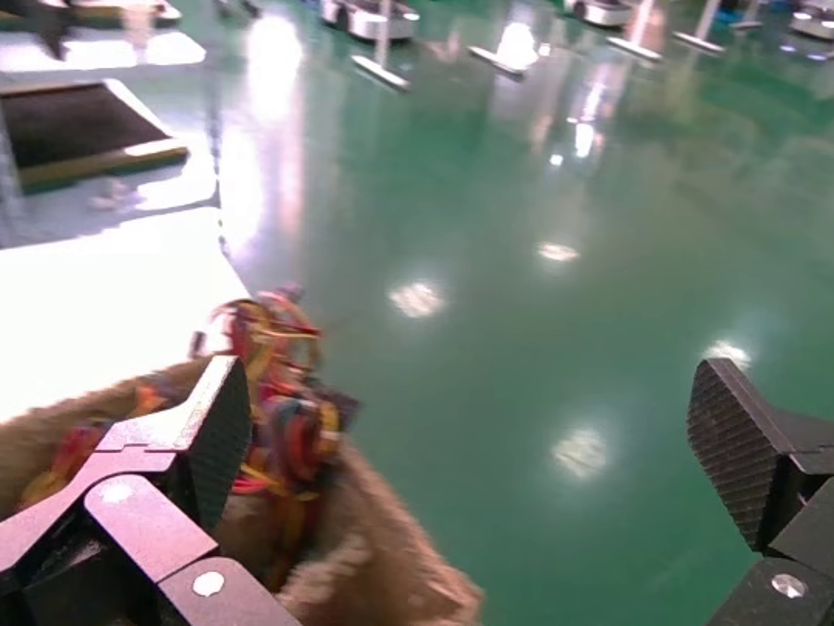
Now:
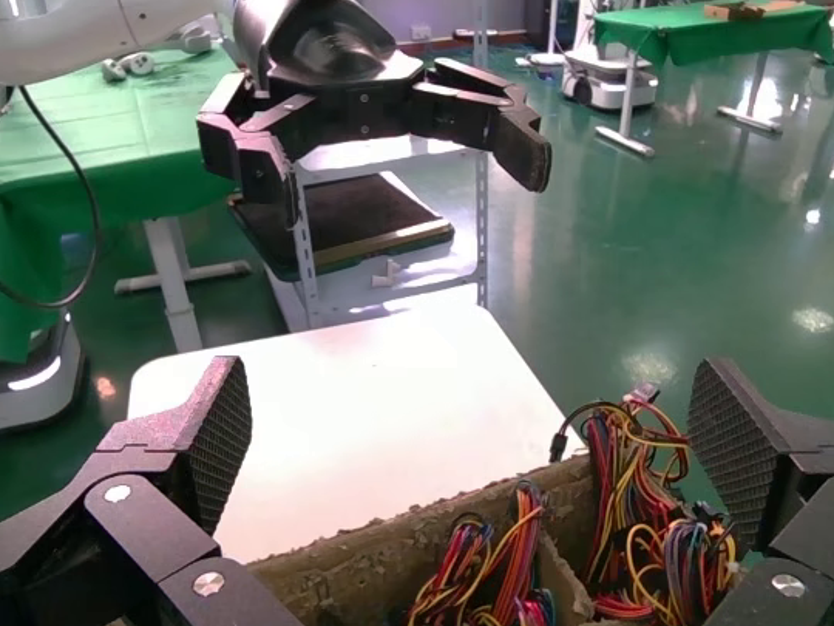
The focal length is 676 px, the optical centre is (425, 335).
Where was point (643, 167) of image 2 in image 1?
[399, 100]
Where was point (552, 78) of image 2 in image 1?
[313, 1]
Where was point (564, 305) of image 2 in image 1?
[316, 234]
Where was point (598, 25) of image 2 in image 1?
out of view
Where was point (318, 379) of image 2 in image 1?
[6, 304]
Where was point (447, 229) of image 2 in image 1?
[182, 150]
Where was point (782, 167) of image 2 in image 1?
[527, 110]
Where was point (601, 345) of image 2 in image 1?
[351, 273]
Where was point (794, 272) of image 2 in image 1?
[527, 206]
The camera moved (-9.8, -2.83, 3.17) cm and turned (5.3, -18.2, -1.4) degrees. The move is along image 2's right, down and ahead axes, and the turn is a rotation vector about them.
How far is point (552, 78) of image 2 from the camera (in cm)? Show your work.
Same point in image 1: (313, 1)
Lens distortion: small
Without the rotation = (313, 1) rotated by (-5.3, 18.2, 1.4) degrees = (537, 76)
Disparity in x = 537 - 552 = -15 px
Pixels from centre = 537 - 425 = 112 px
Depth = (focal length · move right - pixels from centre · move ahead) / disparity = (676 · (-9.8) - 112 · 3.17) / (-15) = (-6624.8 - 355.04) / (-15) = -6979.84 / (-15) = 465.3 cm
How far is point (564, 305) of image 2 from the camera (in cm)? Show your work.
Same point in image 1: (316, 234)
Lens distortion: small
Without the rotation = (316, 234) rotated by (-5.3, 18.2, 1.4) degrees = (534, 298)
Disparity in x = 534 - 564 = -30 px
Pixels from centre = 534 - 425 = 109 px
Depth = (focal length · move right - pixels from centre · move ahead) / disparity = (676 · (-9.8) - 109 · 3.17) / (-30) = (-6624.8 - 345.53) / (-30) = -6970.33 / (-30) = 232.3 cm
